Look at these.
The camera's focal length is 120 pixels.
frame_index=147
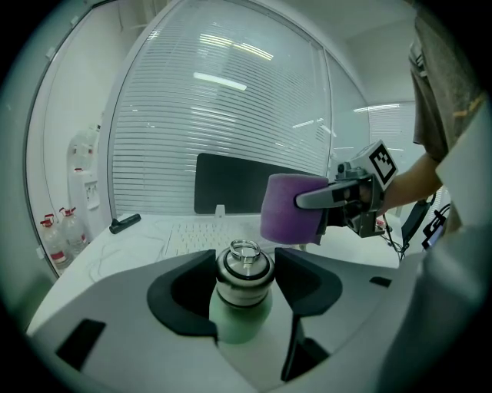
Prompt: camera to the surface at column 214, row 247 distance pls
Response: 27.7 centimeters.

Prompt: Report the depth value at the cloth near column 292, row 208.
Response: 18.7 centimeters.

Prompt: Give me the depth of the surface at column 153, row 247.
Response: 23.9 centimeters.

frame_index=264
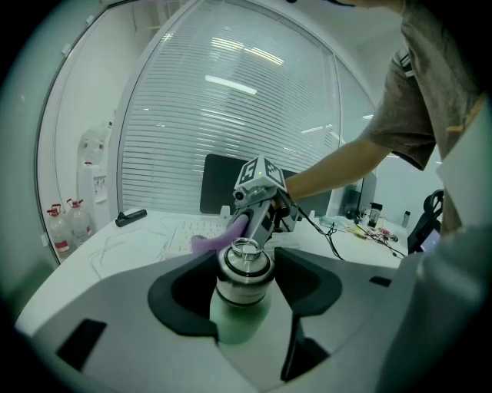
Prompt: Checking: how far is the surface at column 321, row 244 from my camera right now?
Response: 37.8 centimeters.

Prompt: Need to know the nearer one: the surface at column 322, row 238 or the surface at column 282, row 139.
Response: The surface at column 322, row 238.

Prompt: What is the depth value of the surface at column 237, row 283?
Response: 7.6 centimeters.

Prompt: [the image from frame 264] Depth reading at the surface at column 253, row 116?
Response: 47.8 centimeters.

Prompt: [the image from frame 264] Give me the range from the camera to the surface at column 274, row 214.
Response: 19.5 centimeters.

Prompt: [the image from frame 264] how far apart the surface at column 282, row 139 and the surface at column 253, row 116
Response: 18.8 centimeters.

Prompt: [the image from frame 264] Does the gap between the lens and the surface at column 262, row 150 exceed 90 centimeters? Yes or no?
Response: No.

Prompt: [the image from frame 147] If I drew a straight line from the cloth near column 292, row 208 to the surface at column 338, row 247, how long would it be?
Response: 33.5 centimeters.

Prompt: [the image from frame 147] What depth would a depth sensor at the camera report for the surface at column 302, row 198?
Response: 17.2 centimeters.

